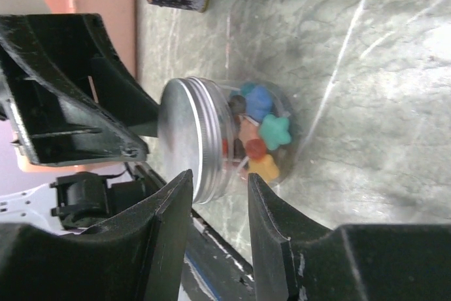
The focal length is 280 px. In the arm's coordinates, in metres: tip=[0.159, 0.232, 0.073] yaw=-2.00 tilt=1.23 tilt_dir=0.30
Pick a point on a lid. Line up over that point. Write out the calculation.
Lid: at (189, 132)
Where the gripper would land: (308, 168)
Gap right in the image: about -0.022 m
Gap up in the image: about 0.023 m
Image right, in the arm's axes = (cos(yaw), sin(yaw)) = (cos(-2.00), sin(-2.00)) = (-0.416, -0.909)
Image up, in the arm's axes = (-sin(yaw), cos(yaw)) = (0.909, -0.416)
Move = gap right * image right + gap up * image up = -0.022 * (-0.416, -0.909) + 0.023 * (0.909, -0.416) = (0.030, 0.010) m
Target = tip + move = (0.159, 0.232) + (0.030, 0.010) = (0.189, 0.242) m
Distance to move = sqrt(0.030^2 + 0.010^2) = 0.032 m
Lined up to begin with (within 0.02 m)? 0.032 >= 0.02, so no
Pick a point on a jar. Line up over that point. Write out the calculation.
Jar: at (225, 122)
Where the gripper would land: (308, 168)
Gap right in the image: about -0.011 m
Gap up in the image: about 0.028 m
Image right, in the arm's axes = (cos(yaw), sin(yaw)) = (cos(-2.00), sin(-2.00)) = (-0.416, -0.909)
Image up, in the arm's axes = (-sin(yaw), cos(yaw)) = (0.909, -0.416)
Move = gap right * image right + gap up * image up = -0.011 * (-0.416, -0.909) + 0.028 * (0.909, -0.416) = (0.030, -0.002) m
Target = tip + move = (0.159, 0.232) + (0.030, -0.002) = (0.189, 0.230) m
Distance to move = sqrt(0.030^2 + (-0.002)^2) = 0.030 m
Lined up to begin with (within 0.02 m)? 0.030 >= 0.02, so no
